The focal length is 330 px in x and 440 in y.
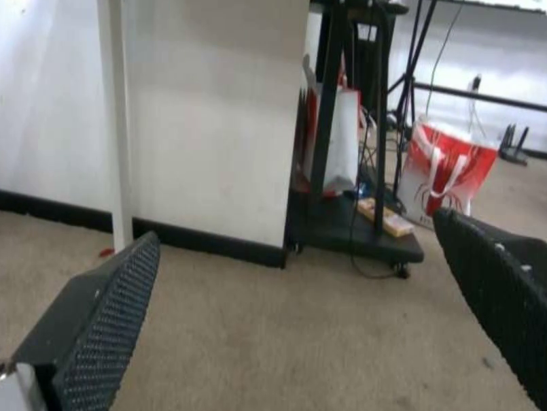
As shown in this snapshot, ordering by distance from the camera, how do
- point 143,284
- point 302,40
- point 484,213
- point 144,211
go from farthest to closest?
1. point 484,213
2. point 144,211
3. point 302,40
4. point 143,284

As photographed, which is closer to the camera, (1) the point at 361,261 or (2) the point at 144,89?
(2) the point at 144,89

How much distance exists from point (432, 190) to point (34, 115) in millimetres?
1286

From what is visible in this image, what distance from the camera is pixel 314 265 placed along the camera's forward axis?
3.166 ft

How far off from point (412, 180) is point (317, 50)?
523 mm

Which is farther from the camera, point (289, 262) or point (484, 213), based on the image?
point (484, 213)

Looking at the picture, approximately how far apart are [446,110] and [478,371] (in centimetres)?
238.3

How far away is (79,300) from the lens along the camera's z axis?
0.08m

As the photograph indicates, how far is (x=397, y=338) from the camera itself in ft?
2.54

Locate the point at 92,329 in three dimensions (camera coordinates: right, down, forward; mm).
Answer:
(-41, 21, 74)

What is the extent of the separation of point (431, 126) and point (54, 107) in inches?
48.84

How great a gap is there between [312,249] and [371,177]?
0.47 metres

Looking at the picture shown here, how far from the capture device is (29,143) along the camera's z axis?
87.8cm

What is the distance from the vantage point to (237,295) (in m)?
0.81

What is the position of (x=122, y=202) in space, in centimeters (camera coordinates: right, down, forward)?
(-37.6, -0.5, 81.7)

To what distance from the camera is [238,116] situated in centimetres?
81.8

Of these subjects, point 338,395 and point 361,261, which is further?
point 361,261

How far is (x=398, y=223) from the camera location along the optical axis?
1031 mm

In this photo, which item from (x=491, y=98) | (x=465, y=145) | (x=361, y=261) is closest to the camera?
(x=361, y=261)

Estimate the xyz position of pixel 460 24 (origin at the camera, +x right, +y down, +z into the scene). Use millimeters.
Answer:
(1443, -1049, 2556)

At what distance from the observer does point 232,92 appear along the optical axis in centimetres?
80.1

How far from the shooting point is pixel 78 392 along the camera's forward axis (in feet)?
0.23

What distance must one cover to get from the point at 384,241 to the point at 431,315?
0.19 metres
